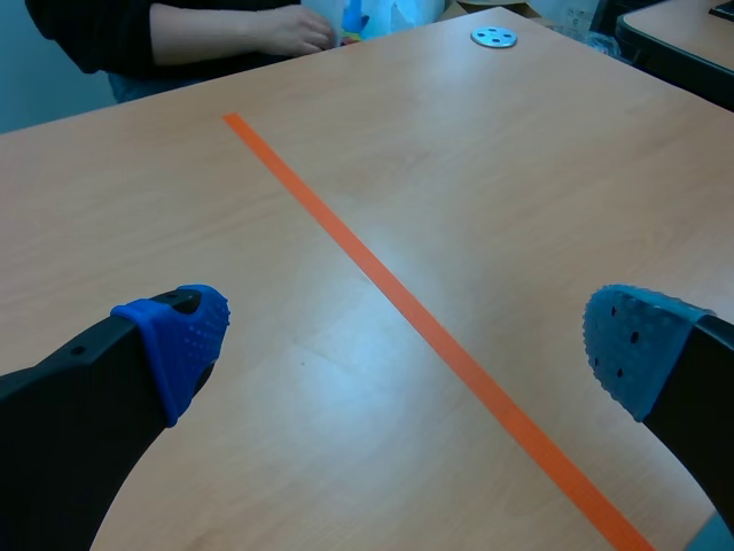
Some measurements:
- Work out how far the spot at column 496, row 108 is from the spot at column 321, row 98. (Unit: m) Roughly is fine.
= 0.23
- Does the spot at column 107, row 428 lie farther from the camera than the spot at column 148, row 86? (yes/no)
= No
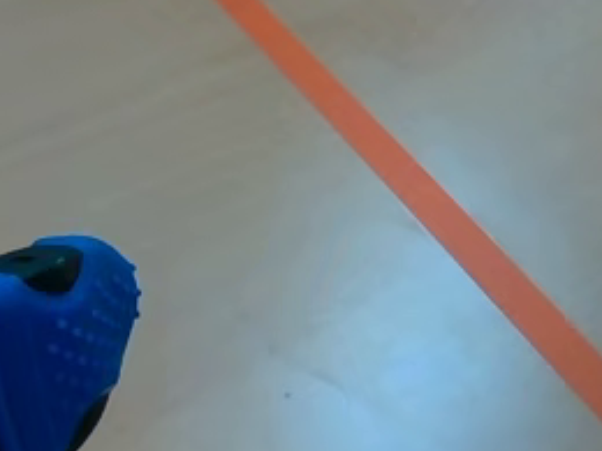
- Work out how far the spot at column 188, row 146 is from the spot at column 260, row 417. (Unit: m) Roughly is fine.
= 0.15
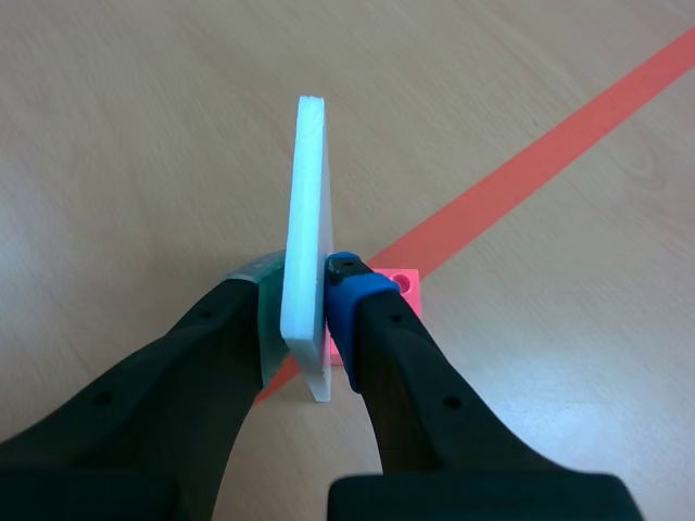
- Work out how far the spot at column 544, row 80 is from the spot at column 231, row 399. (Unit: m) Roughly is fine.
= 0.24
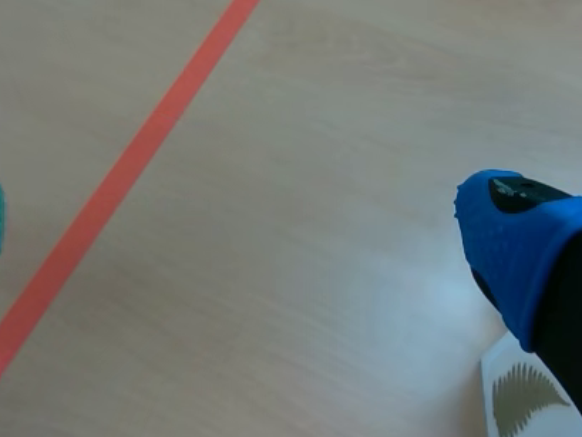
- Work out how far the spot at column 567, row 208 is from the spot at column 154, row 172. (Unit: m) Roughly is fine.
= 0.31
